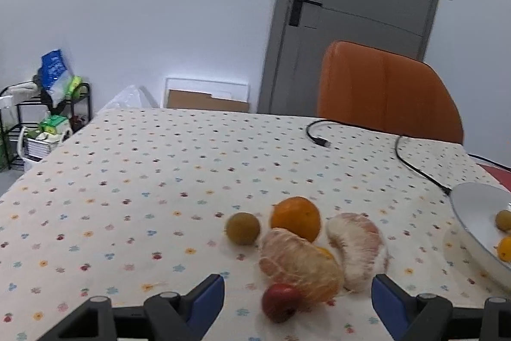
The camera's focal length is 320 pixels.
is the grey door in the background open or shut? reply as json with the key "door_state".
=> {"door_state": "shut"}
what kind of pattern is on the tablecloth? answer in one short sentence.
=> it's pale with lots of small scattered marks in colors like red, blue and orange.
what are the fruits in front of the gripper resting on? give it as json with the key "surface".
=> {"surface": "a table with a patterned cloth"}
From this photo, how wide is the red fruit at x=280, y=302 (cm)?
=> 2.7
